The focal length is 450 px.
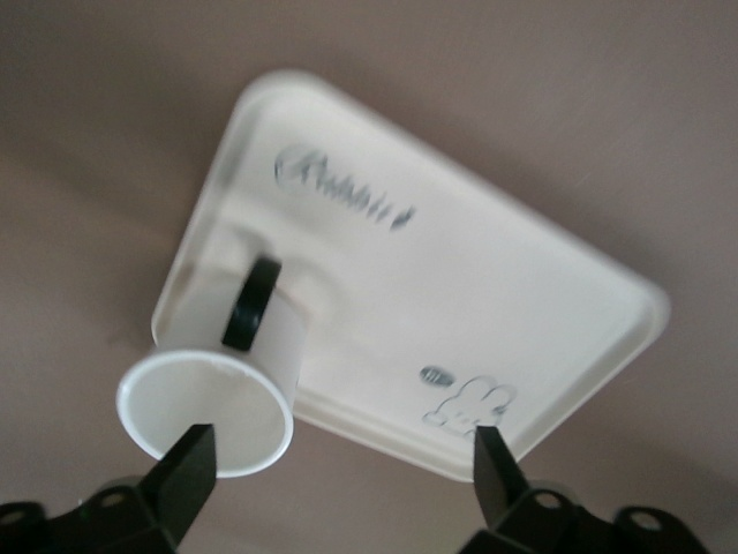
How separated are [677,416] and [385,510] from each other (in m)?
0.266

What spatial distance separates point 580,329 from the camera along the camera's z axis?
0.316 m

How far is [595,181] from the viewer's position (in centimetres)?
26.6

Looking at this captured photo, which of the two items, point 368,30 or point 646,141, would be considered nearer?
point 368,30

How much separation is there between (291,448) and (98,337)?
0.571 ft

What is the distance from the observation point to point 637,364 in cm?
33.3

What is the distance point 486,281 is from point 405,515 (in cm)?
26.1

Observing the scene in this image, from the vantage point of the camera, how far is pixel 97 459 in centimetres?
38.9

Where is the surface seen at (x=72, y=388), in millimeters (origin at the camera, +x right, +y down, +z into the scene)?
(-237, 84, 349)

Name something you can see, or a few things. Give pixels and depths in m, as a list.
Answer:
- cup (219, 398): 0.298 m

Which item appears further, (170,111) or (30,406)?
(30,406)

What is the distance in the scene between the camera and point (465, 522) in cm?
42.9

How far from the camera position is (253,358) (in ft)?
0.758

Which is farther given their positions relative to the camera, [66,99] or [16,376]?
[16,376]

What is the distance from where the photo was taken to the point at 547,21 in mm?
225

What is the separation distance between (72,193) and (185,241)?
0.239 ft

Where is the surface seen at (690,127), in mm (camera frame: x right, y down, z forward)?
(179, -87, 250)

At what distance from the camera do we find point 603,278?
0.296m
